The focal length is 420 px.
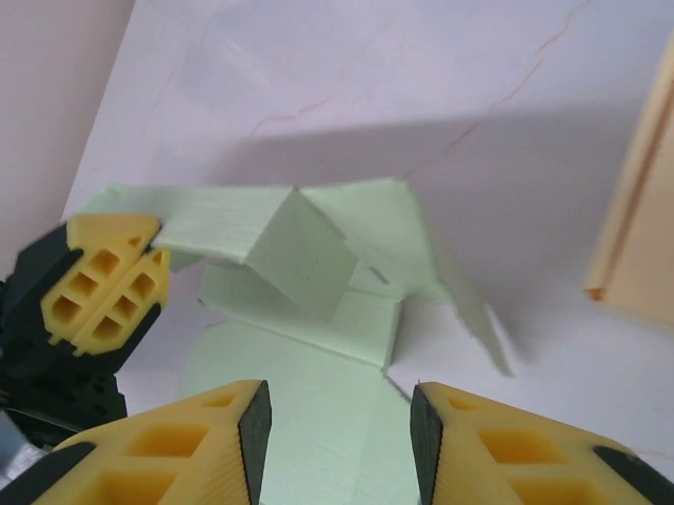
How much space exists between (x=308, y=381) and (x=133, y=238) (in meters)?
0.135

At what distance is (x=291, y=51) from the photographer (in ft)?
1.151

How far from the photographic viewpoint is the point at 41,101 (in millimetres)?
606

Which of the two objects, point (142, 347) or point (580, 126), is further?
point (142, 347)

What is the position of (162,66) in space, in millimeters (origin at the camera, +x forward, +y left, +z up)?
(507, 213, 230)

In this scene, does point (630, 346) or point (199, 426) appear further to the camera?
point (630, 346)

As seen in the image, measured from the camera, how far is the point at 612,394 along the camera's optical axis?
163 millimetres

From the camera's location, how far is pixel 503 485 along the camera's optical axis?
5.5 cm

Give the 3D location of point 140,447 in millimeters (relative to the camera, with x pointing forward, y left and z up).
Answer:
(66, 31, -31)

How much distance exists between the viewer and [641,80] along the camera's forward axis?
0.600ft

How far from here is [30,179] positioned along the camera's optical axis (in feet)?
1.991

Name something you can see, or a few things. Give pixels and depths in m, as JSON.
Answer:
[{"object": "flat board", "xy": [645, 210], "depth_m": 0.137}]

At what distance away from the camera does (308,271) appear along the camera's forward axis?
173 millimetres

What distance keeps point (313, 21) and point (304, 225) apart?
0.815 ft

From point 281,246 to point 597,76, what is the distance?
17.0 cm

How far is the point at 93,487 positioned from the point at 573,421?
17.8 centimetres

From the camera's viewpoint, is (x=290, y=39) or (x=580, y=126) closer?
(x=580, y=126)

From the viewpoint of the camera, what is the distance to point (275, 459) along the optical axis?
259 mm
